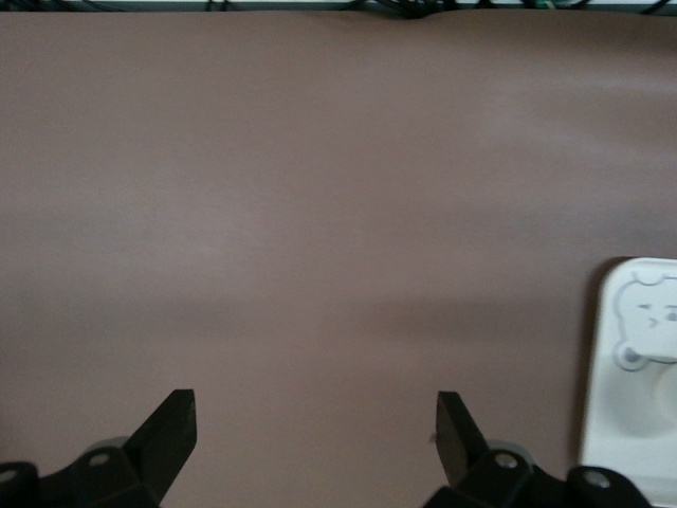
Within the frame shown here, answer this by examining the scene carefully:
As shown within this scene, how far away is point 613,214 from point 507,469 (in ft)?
1.112

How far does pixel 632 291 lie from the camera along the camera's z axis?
36.0cm

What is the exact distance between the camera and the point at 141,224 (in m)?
0.376

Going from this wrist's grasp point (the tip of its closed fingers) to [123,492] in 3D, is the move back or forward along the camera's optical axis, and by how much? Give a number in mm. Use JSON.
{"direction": "back", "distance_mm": 79}

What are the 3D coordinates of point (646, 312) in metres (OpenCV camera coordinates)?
(0.271, 0.048, 0.361)

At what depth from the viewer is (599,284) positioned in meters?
0.364

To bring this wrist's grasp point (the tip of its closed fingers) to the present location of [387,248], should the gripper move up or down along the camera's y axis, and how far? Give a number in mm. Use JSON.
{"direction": "up", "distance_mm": 72}

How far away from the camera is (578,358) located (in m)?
0.370

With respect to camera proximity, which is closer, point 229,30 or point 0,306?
point 229,30

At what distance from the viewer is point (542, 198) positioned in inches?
14.20

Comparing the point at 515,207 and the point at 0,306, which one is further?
the point at 0,306

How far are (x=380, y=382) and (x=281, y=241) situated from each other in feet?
0.517

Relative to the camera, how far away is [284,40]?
359 millimetres

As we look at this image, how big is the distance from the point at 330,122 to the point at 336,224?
9.1cm

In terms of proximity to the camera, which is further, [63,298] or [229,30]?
[63,298]

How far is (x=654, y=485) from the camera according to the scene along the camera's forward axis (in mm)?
372

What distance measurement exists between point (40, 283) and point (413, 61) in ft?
1.307

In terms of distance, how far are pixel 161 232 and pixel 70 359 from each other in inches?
6.02

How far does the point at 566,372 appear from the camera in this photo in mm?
371

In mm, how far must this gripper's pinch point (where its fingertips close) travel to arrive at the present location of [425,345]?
228

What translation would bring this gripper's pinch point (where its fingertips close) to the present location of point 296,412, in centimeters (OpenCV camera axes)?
(-3.2, 8.1, 21.9)

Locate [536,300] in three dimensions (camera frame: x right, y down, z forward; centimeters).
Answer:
(17.5, 3.7, 36.7)

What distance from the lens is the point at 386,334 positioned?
375 mm

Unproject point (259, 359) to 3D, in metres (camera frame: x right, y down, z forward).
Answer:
(-0.076, 0.093, 0.380)

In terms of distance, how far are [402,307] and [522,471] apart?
10.73 inches
